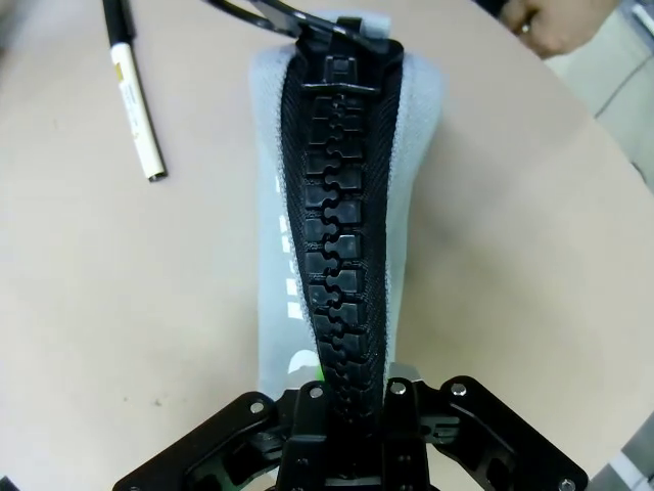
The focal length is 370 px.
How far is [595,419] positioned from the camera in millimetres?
189

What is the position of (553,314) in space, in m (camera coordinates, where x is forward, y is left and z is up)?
(0.182, -0.128, -0.035)

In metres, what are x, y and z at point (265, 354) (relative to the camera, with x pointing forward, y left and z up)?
(0.196, 0.034, -0.055)

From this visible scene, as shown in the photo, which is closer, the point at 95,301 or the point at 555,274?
the point at 555,274

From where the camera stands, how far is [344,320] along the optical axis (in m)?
0.090

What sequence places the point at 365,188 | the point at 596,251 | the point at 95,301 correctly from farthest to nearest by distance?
the point at 95,301, the point at 596,251, the point at 365,188

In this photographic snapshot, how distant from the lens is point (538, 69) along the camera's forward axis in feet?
0.538

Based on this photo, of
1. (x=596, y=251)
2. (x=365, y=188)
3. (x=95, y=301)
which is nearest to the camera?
(x=365, y=188)

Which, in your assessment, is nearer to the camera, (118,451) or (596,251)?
(596,251)

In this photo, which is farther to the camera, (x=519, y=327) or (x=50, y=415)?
(x=50, y=415)

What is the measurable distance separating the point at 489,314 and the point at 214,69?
19.8cm

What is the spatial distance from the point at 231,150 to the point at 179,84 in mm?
51

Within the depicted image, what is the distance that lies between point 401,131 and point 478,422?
0.082m

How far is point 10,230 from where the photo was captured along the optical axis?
0.200 metres

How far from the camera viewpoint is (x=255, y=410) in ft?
0.318

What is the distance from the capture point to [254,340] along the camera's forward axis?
196 millimetres

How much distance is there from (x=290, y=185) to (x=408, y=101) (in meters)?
0.038

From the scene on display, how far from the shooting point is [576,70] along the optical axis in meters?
0.923

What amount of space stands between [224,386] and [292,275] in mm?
79

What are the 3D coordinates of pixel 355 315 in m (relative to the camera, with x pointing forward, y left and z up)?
(0.090, -0.007, -0.015)

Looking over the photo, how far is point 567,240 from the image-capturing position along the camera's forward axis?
0.176m

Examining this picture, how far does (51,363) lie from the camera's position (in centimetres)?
21.2

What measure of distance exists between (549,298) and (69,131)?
0.303 metres
